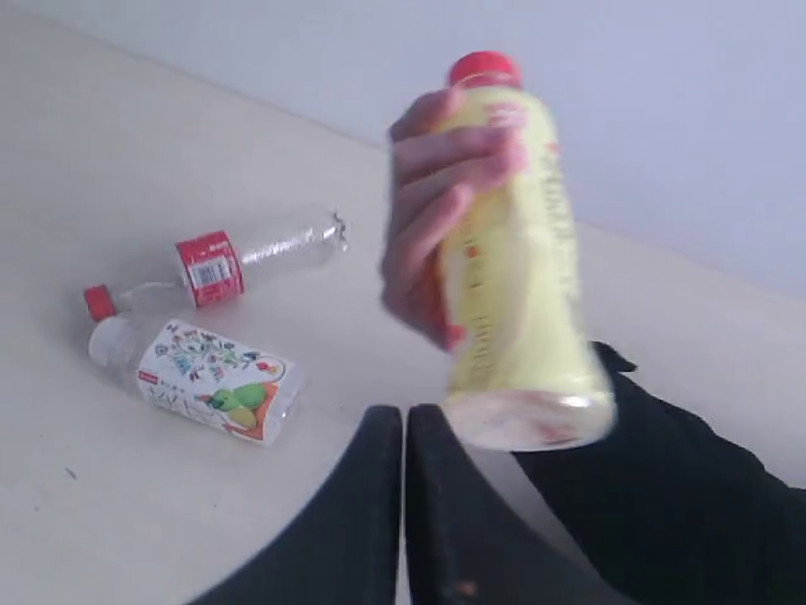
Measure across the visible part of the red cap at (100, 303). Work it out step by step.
Physical span ≈ 3.0 cm
Edges: (94, 286), (105, 318)
Span in pixels = √((105 − 94)² + (318 − 286)²) = 34 px
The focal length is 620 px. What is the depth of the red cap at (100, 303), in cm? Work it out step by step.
Depth = focal length × physical span / span in pixels = 620 × 3.0 / 34 = 54.7 cm
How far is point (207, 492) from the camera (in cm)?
48.9
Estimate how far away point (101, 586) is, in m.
0.439
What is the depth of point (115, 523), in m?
0.467
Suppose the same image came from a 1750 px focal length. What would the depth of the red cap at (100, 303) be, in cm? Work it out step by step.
Depth = focal length × physical span / span in pixels = 1750 × 3.0 / 34 = 154.4 cm
